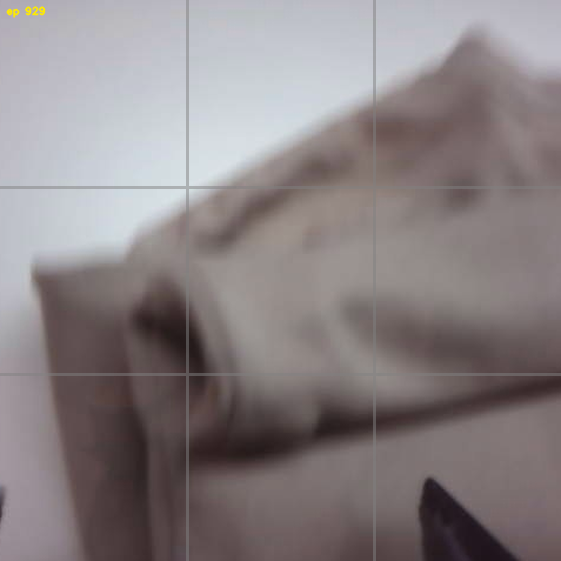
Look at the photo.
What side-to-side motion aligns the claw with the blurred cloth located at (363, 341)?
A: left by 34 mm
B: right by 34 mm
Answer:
B
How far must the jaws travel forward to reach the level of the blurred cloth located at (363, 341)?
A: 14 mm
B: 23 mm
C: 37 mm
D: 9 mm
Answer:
C
